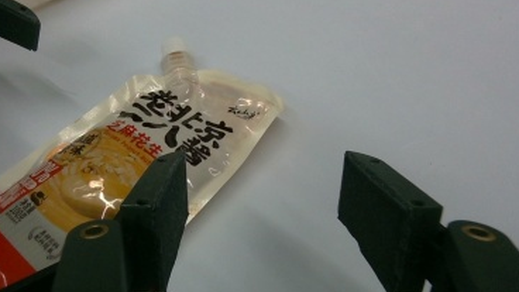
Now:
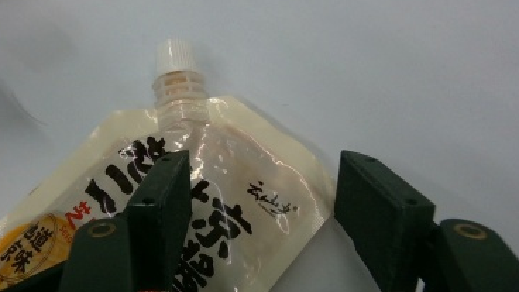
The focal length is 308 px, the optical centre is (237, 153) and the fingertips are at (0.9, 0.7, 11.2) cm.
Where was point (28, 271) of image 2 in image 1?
[84, 153]
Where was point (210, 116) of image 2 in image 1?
[200, 79]
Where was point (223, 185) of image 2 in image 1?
[211, 112]
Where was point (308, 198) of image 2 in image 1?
[265, 108]
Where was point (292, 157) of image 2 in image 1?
[254, 94]
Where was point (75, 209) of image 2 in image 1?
[113, 123]
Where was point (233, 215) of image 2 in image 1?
[219, 127]
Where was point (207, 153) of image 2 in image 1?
[199, 98]
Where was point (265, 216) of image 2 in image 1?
[240, 120]
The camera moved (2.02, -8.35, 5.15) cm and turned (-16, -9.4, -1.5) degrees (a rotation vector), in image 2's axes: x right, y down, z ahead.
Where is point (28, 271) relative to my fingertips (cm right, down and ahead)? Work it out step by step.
In image 1: (84, 153)
Lens distortion: small
Without the rotation = (84, 153) rotated by (16, 9.4, 1.5) degrees = (139, 64)
Shift in y = 64 − 271 = -207 px
Pixels from centre = 64 − 153 = -89 px
Depth = (focal length × move down − pixels from centre × move ahead) / shift = (308 × (-8.35) − (-89) × 5.15) / (-207) = (-2571.8 − (-458.35)) / (-207) = -2113.45 / (-207) = 10.2 cm
Right of the camera = (x − centre x) × depth / focal length = (28 − 237) × 10.2 / 308 = -6.9 cm
Down from the camera = (y − centre y) × depth / focal length = (271 − 153) × 10.2 / 308 = 3.9 cm
Offset = (right, down, depth) − fingertips = (-6.9, 3.9, 10.2) − (0.9, 0.7, 11.2) = (-7.8, 3.2, -1.0) cm
Is that point where the fingertips would close? no
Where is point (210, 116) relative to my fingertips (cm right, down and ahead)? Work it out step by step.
In image 1: (200, 79)
Lens distortion: small
Without the rotation = (200, 79) rotated by (16, 9.4, 1.5) degrees = (253, -21)
Shift in y = -21 − 116 = -137 px
Pixels from centre = -21 − 153 = -174 px
Depth = (focal length × move down − pixels from centre × move ahead) / shift = (308 × (-8.35) − (-174) × 5.15) / (-137) = (-2571.8 − (-896.1)) / (-137) = -1675.7 / (-137) = 12.2 cm
Right of the camera = (x − centre x) × depth / focal length = (210 − 237) × 12.2 / 308 = -1.1 cm
Down from the camera = (y − centre y) × depth / focal length = (116 − 153) × 12.2 / 308 = -1.5 cm
Offset = (right, down, depth) − fingertips = (-1.1, -1.5, 12.2) − (0.9, 0.7, 11.2) = (-2.0, -2.2, 1.0) cm
Is that point where the fingertips would close? no
